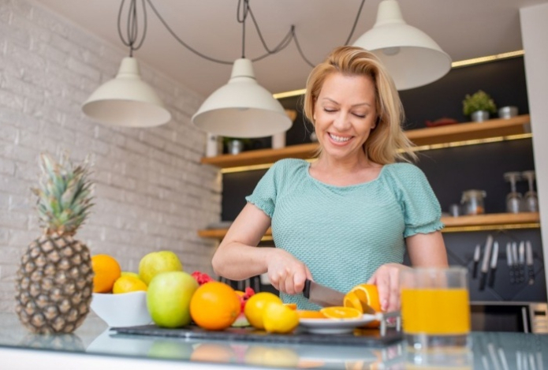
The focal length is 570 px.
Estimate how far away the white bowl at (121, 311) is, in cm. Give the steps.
Edges: (90, 308), (147, 306)
True span ≈ 11.0 cm
Apparent span = sqrt((147 - 90)^2 + (308 - 306)^2) = 57 px
Depth = focal length * true span / apparent span = 570 * 11.0 / 57 = 110.0 cm
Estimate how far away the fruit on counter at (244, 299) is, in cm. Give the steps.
Edges: (238, 291), (243, 312)
True span ≈ 4.5 cm
Apparent span = sqrt((243 - 238)^2 + (312 - 291)^2) = 22 px
Depth = focal length * true span / apparent span = 570 * 4.5 / 22 = 116.6 cm
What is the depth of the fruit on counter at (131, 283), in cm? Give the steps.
Edges: (112, 288), (146, 285)
True span ≈ 6.8 cm
Apparent span = sqrt((146 - 112)^2 + (288 - 285)^2) = 34 px
Depth = focal length * true span / apparent span = 570 * 6.8 / 34 = 114.0 cm
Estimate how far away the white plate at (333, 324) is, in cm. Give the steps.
Edges: (299, 324), (377, 320)
True span ≈ 12.6 cm
Apparent span = sqrt((377 - 299)^2 + (324 - 320)^2) = 78 px
Depth = focal length * true span / apparent span = 570 * 12.6 / 78 = 92.1 cm
